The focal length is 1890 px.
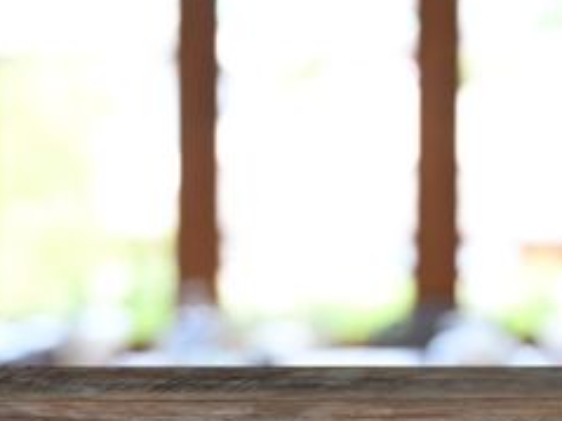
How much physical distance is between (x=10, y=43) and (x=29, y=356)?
1874 millimetres

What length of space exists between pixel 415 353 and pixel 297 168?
60.9 inches

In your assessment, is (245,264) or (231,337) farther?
(245,264)

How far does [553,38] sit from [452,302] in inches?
34.3

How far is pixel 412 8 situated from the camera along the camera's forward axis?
571 centimetres

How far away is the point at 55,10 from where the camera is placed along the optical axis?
18.8 feet

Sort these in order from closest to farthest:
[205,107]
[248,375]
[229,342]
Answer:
1. [248,375]
2. [229,342]
3. [205,107]

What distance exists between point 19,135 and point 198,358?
6.85 ft

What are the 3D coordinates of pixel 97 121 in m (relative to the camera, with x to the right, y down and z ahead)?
(-0.55, -0.27, 5.75)

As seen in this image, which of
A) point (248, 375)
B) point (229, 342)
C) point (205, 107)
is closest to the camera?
point (248, 375)

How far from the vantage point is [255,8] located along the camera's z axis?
18.7 feet

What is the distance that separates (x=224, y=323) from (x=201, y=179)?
1.65m

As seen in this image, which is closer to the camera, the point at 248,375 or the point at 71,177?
the point at 248,375

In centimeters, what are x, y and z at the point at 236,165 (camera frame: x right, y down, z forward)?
(-14, -14, 576)

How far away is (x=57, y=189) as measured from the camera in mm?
5807

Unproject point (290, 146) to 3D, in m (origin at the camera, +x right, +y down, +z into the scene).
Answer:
(0.03, -0.19, 5.75)

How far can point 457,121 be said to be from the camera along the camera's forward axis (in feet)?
18.8

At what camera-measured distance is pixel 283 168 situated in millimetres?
5765

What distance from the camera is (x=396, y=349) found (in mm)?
4532

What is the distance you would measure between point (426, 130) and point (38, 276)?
127 cm

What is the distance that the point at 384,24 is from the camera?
18.8 ft

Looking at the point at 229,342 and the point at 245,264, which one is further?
the point at 245,264

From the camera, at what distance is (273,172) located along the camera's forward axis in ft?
19.0
